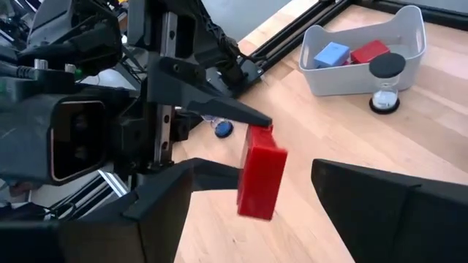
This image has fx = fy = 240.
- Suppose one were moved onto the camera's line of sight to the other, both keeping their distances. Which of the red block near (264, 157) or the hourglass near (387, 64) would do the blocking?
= the red block
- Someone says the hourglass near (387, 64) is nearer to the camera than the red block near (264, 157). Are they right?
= no
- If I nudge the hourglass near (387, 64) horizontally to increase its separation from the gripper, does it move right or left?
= right
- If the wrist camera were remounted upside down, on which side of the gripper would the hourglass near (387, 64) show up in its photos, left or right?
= left
